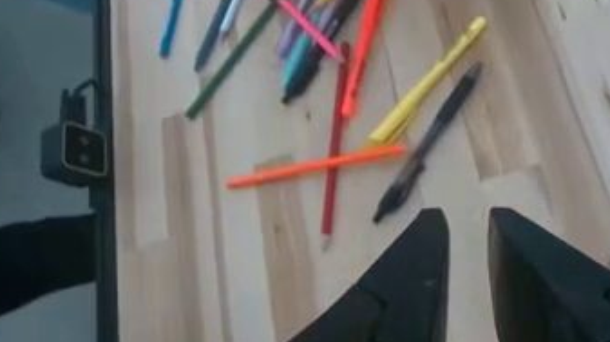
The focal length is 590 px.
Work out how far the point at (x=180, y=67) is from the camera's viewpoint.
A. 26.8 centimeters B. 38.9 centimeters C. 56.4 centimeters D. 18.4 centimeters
C
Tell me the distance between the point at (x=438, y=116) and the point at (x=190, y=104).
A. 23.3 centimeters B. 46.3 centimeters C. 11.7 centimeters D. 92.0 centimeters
A
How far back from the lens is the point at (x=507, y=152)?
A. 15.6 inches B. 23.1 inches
A
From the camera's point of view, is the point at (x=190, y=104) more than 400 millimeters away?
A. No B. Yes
B
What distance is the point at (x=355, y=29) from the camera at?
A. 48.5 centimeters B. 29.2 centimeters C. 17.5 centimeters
A
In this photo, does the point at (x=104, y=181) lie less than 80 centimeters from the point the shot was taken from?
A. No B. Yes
B
